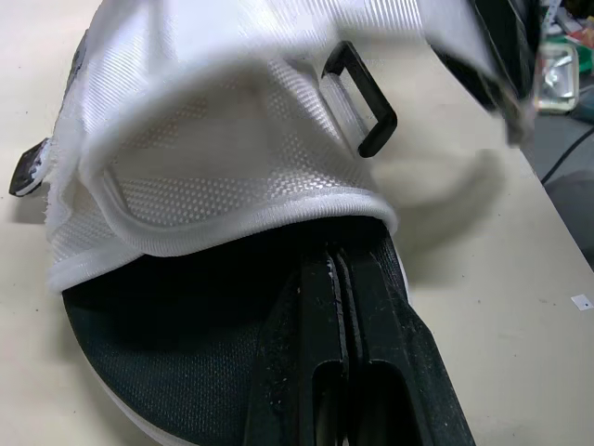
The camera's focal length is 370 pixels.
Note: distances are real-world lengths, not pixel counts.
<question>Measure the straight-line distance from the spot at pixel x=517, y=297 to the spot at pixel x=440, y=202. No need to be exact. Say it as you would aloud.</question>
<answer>four centimetres</answer>
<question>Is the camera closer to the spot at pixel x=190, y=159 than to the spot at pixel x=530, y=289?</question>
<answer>yes</answer>
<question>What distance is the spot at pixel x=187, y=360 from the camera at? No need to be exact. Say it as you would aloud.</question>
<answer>ten centimetres</answer>
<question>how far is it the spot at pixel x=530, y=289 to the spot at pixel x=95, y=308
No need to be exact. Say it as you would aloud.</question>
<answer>thirteen centimetres</answer>
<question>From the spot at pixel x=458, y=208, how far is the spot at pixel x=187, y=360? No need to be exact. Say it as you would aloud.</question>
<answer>ten centimetres</answer>
